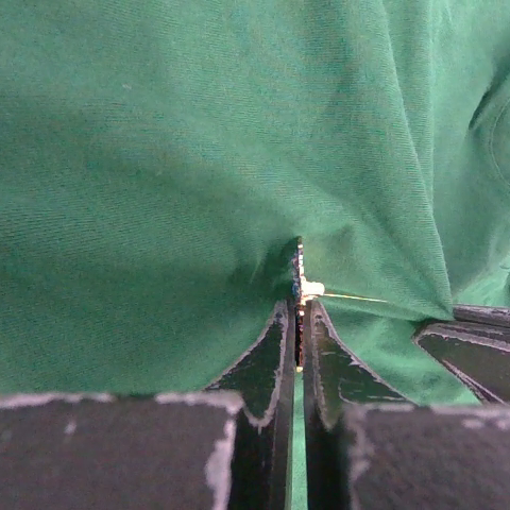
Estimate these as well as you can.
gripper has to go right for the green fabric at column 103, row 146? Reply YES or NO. NO
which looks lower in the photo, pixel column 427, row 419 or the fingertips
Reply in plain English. In the photo, pixel column 427, row 419 appears lower than the fingertips.
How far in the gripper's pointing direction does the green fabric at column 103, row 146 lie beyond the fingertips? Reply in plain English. Depth-wise, along the approach, the green fabric at column 103, row 146 lies in front of the fingers by 1.0 centimeters.
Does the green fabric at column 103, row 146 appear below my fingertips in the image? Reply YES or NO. NO.
